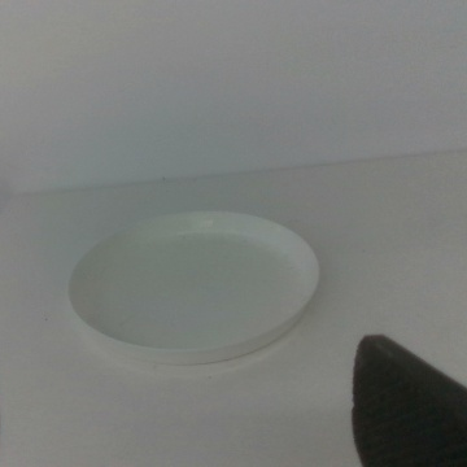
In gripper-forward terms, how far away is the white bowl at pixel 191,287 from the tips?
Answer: Roughly 12 inches.
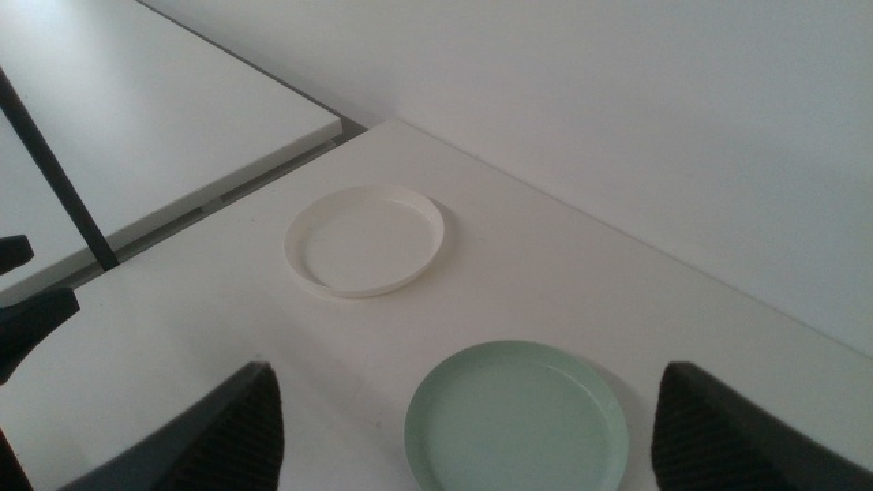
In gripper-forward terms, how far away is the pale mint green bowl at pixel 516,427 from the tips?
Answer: Roughly 14 inches.
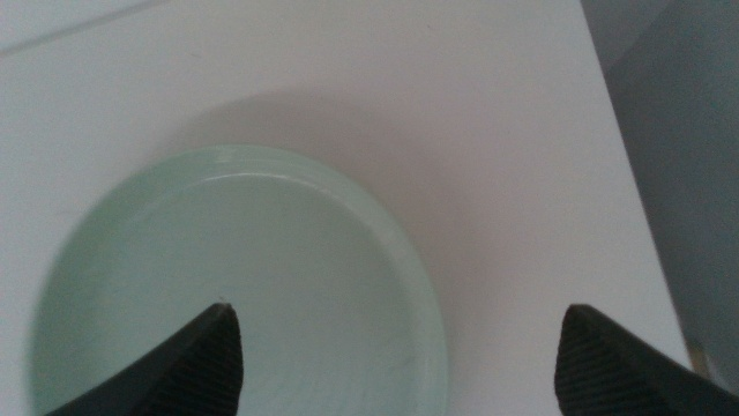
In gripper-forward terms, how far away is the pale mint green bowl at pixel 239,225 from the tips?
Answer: Roughly 5 inches.
